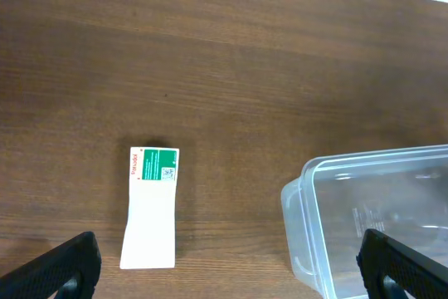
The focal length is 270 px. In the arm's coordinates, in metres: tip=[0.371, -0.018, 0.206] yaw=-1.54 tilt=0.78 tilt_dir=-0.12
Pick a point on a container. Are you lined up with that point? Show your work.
Container: at (397, 217)
Spot straight below the gripper: (201, 238)
Offset right in the picture ≈ 0.250 m
Offset up in the picture ≈ 0.028 m
Picture right, in the arm's axes = (cos(yaw), sin(yaw)) = (cos(-1.54), sin(-1.54)) = (0.031, -1.000)
Picture up, in the arm's axes = (-sin(yaw), cos(yaw)) = (1.000, 0.031)
Move = offset right * picture right + offset up * picture up = 0.250 * (0.031, -1.000) + 0.028 * (1.000, 0.031) = (0.036, -0.249) m
Target = tip + move = (0.371, -0.018) + (0.036, -0.249) = (0.407, -0.267) m
Distance to move = sqrt(0.036^2 + (-0.249)^2) = 0.252 m
Lined up (within 0.02 m)? 0.252 >= 0.02, so no
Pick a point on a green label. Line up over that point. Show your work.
Green label: at (153, 164)
Spot straight below the gripper: (201, 238)
Offset right in the picture ≈ -0.055 m
Offset up in the picture ≈ 0.073 m
Picture right, in the arm's axes = (cos(yaw), sin(yaw)) = (cos(-1.54), sin(-1.54)) = (0.031, -1.000)
Picture up, in the arm's axes = (-sin(yaw), cos(yaw)) = (1.000, 0.031)
Move = offset right * picture right + offset up * picture up = -0.055 * (0.031, -1.000) + 0.073 * (1.000, 0.031) = (0.071, 0.057) m
Target = tip + move = (0.371, -0.018) + (0.071, 0.057) = (0.442, 0.039) m
Distance to move = sqrt(0.071^2 + 0.057^2) = 0.091 m
Already lined up (within 0.02 m)? 0.091 >= 0.02, so no
